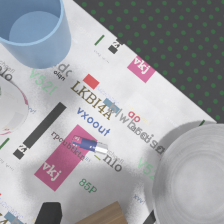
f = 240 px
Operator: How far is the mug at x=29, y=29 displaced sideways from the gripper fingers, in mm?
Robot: 154 to the left
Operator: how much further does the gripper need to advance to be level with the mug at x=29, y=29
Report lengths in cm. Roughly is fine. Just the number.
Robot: 27
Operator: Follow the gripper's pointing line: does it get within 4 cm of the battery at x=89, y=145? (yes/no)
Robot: No
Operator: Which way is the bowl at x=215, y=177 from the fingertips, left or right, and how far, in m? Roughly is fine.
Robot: 0.12 to the right
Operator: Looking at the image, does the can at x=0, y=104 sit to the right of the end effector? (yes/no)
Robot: No
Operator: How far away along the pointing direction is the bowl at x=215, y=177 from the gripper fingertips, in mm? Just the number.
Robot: 185
